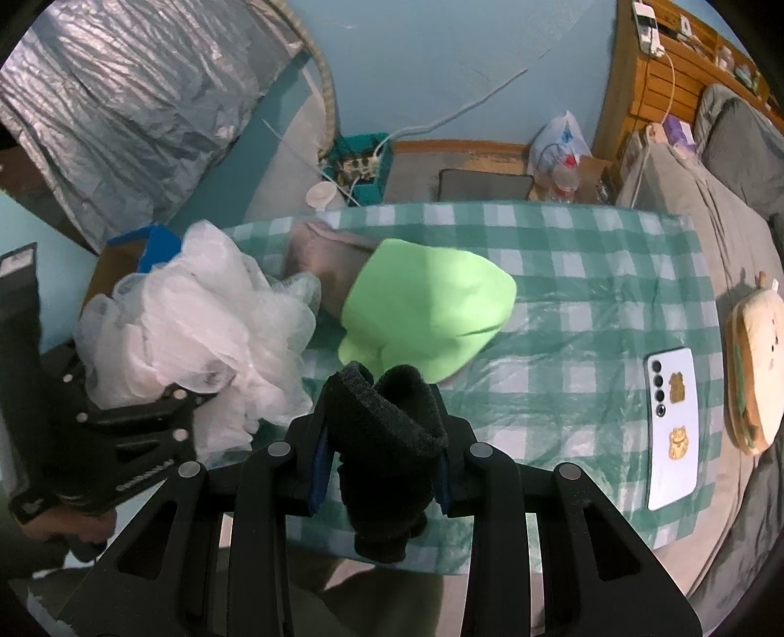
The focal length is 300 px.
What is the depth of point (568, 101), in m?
0.781
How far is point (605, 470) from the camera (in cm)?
19.1
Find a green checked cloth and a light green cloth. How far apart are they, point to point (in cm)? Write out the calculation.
Green checked cloth: at (613, 286), depth: about 24.1 cm
Light green cloth: at (426, 308), depth: about 25.3 cm
Gap in the image plane: about 20.4 cm
Depth gap = 25.3 - 24.1 = 1.2 cm
Total distance = sqrt(gap in the image plane^2 + depth gap^2) = sqrt(20.4^2 + 1.2^2) = 20.4 cm
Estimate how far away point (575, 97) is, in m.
0.749
